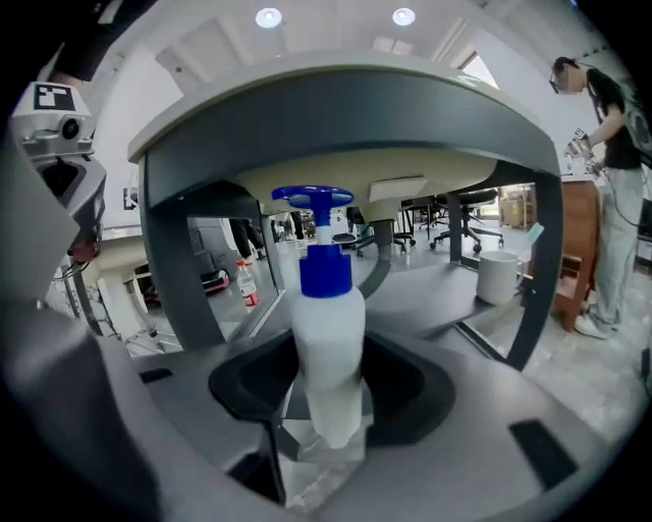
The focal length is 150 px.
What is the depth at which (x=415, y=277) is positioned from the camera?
437 millimetres

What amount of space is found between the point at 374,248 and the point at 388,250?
1.366 m

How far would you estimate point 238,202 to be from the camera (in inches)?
11.74

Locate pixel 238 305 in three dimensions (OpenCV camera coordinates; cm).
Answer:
(-45.7, 24.4, 68.7)

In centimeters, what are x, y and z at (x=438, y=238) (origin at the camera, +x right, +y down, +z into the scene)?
(95.1, -16.5, 117.8)

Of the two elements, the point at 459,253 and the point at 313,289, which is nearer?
the point at 313,289

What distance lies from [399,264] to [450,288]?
646mm

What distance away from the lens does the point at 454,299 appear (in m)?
0.284

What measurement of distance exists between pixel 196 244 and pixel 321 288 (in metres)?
1.125

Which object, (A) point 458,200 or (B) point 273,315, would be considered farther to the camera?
(A) point 458,200

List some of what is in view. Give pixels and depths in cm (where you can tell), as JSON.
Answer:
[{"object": "white mug", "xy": [500, 277]}, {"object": "grey shelf", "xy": [437, 296], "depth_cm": 31.7}, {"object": "small red-capped bottle", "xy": [249, 283], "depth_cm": 55.6}]

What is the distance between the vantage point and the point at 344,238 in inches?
82.24

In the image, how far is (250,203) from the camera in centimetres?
35.1

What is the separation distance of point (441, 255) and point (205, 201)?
127.3 centimetres

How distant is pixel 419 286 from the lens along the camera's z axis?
1.246ft

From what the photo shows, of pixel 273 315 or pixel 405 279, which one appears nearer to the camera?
pixel 273 315

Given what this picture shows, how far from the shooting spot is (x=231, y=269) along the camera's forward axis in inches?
44.17

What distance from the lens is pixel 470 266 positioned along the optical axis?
0.406 metres
